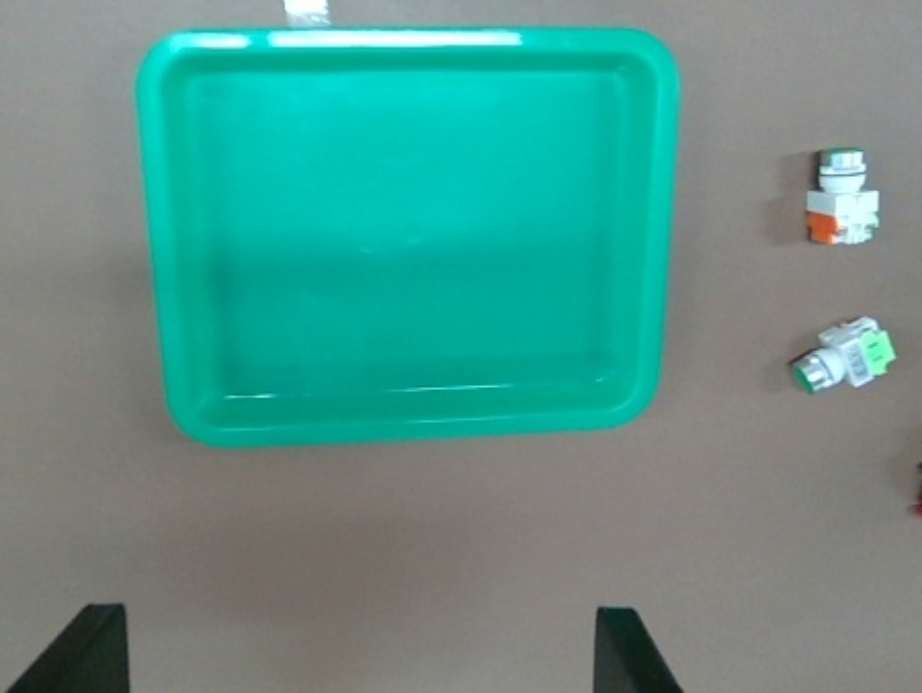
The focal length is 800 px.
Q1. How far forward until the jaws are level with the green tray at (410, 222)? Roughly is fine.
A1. That'd be 14 in.

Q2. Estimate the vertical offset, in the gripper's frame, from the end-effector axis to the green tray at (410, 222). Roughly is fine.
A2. The gripper should go 4 in up.

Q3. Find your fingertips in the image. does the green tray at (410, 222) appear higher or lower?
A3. In the image, the green tray at (410, 222) appears higher than the fingertips.

